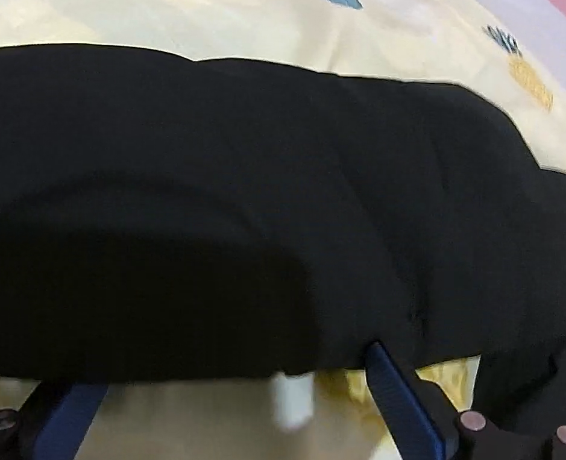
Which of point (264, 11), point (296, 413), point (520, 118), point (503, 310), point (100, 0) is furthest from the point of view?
point (520, 118)

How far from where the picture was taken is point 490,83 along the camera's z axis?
1.315ft

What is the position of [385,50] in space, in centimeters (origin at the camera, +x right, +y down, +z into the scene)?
(9.6, -15.9, 29.6)

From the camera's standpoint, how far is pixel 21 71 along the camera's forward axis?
0.277 feet

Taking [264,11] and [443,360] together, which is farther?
[264,11]

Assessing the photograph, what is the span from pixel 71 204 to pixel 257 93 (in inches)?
3.05

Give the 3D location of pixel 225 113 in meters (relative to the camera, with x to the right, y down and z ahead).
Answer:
(-0.018, -0.038, 0.115)

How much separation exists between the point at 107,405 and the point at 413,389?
8.6 cm

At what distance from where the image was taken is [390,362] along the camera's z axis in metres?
0.098

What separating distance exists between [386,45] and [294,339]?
30.2 centimetres

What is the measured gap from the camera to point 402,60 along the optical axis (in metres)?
0.302

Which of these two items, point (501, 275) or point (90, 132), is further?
point (501, 275)

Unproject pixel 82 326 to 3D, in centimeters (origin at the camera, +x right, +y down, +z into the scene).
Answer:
(-4.6, 2.3, 7.5)

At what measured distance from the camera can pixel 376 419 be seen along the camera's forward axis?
0.415 feet

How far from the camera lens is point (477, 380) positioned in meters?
0.157

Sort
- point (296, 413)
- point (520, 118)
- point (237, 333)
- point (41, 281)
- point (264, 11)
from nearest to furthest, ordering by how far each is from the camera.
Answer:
point (41, 281) < point (237, 333) < point (296, 413) < point (264, 11) < point (520, 118)

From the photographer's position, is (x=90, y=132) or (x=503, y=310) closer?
(x=90, y=132)

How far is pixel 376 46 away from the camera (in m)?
0.291

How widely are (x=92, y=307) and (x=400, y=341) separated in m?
0.096

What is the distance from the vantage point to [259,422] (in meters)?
0.108

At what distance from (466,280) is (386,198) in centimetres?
4.7

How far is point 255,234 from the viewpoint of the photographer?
101 mm

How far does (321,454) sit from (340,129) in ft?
0.389
